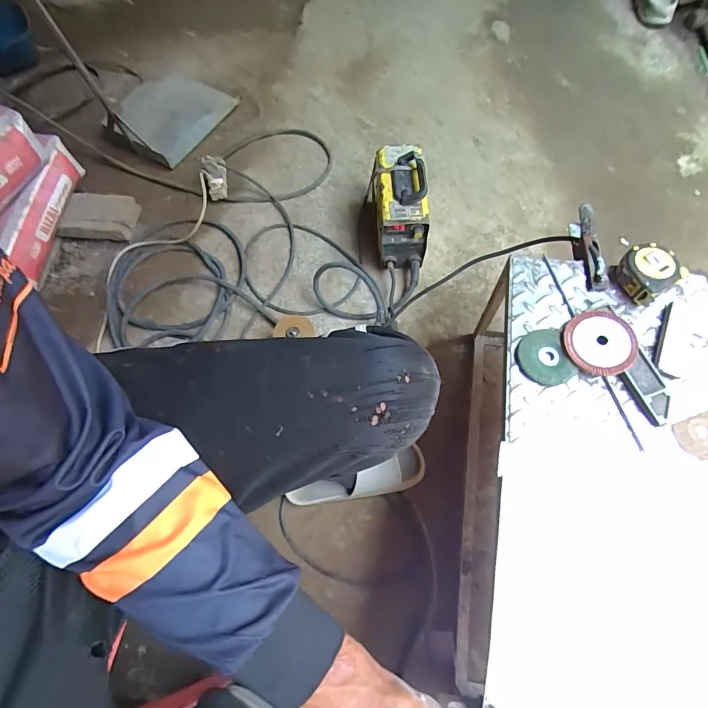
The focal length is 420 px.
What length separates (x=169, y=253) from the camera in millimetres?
1027

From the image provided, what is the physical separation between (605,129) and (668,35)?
45.8cm

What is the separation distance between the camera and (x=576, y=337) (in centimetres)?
58.5

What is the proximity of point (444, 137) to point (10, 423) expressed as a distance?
1231 mm

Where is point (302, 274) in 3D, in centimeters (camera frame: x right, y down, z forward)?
(-12.5, -19.3, 101.5)

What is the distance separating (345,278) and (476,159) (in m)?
0.51

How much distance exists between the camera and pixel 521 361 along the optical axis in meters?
0.60

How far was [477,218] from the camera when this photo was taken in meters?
1.07

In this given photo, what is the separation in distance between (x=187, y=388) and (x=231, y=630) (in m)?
0.17

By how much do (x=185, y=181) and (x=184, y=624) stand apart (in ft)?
3.57

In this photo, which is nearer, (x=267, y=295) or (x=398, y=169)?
(x=398, y=169)

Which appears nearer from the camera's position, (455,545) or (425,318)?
(455,545)

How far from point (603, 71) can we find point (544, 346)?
1086mm

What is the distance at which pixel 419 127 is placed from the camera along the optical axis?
1.14 m

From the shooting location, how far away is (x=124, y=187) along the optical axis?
1.14 metres

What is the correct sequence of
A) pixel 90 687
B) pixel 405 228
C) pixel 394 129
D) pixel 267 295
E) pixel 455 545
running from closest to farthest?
pixel 90 687 < pixel 455 545 < pixel 405 228 < pixel 267 295 < pixel 394 129

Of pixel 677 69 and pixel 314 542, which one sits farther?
pixel 677 69

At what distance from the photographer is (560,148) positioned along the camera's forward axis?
49.28 inches

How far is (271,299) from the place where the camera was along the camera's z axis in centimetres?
98.3

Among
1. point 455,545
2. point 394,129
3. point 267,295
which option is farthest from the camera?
point 394,129

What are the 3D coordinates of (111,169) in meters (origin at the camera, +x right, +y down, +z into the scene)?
(-0.651, -0.496, 1.137)

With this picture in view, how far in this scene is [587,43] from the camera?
1.15 metres

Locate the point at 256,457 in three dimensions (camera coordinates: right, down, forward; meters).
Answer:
(-0.075, 0.080, 0.325)
